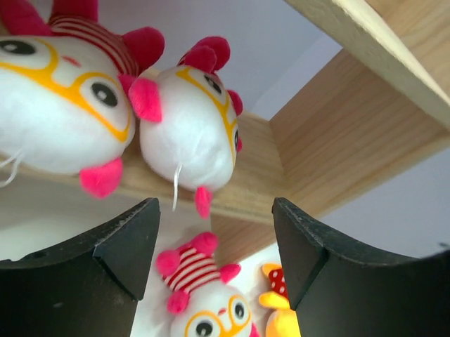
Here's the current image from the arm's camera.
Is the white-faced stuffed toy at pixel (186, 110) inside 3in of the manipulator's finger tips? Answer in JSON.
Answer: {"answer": false}
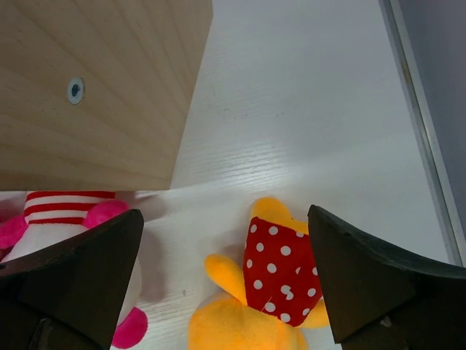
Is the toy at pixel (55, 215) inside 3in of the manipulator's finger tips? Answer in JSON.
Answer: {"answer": false}
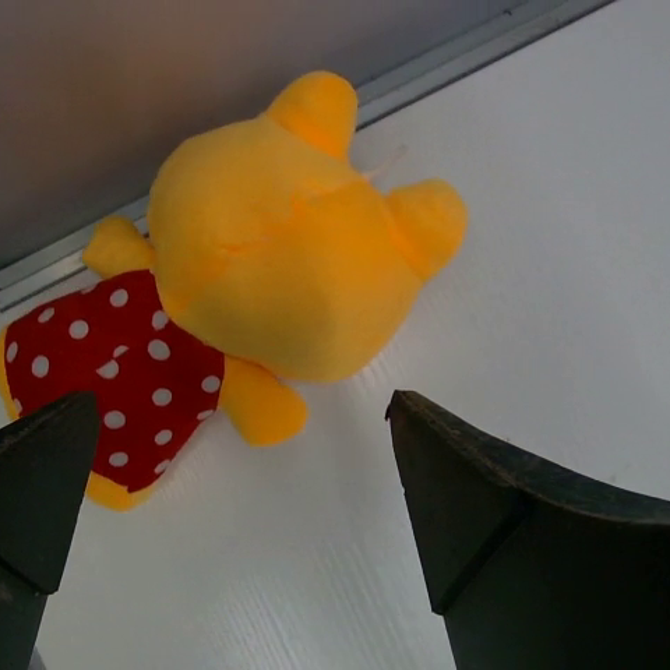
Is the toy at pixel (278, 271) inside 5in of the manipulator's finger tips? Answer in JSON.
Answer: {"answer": true}
